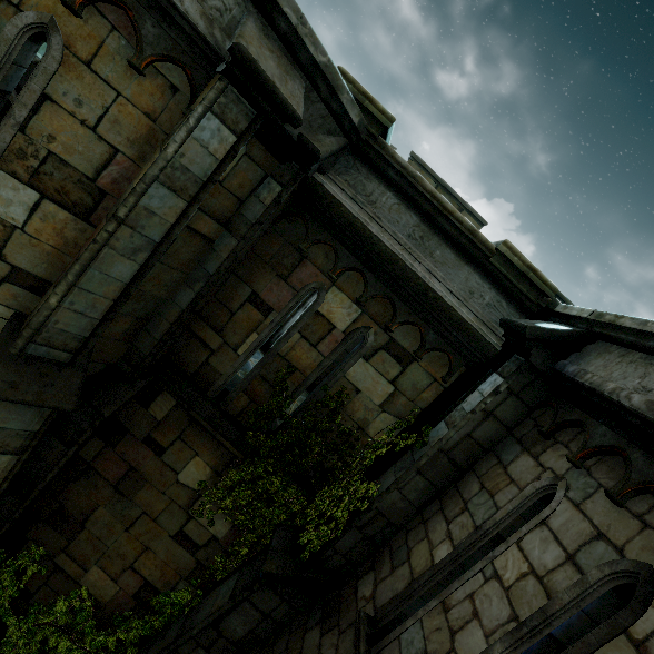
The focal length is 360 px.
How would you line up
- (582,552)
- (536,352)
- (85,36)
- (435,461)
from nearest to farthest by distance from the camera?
(582,552)
(85,36)
(536,352)
(435,461)

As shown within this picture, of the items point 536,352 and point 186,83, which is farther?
point 536,352

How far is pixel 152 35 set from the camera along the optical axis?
127 inches

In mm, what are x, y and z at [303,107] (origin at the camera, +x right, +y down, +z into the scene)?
(-252, -2326, 3729)

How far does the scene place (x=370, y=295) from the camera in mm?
5094

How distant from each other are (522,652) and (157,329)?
5.13 m

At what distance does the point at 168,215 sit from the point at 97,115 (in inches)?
42.7

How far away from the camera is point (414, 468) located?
4.47 metres

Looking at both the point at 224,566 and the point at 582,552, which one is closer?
the point at 582,552

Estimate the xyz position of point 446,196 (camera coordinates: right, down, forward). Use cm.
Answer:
(275, -302, 816)

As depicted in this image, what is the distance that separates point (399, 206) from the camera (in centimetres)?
485

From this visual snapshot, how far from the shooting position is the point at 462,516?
3.94m

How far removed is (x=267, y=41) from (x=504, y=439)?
5.00 meters

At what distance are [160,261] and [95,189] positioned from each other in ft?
3.48

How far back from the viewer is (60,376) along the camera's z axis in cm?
440

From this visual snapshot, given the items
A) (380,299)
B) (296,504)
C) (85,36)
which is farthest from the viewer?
(296,504)

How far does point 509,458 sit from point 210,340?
432 centimetres

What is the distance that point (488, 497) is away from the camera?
12.6ft

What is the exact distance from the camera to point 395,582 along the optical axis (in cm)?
401

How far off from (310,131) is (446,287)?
2.65 meters

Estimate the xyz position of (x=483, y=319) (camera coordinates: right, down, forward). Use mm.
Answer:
(2165, -107, 4935)

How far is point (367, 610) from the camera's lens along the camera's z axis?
4046 mm

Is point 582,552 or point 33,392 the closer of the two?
point 582,552
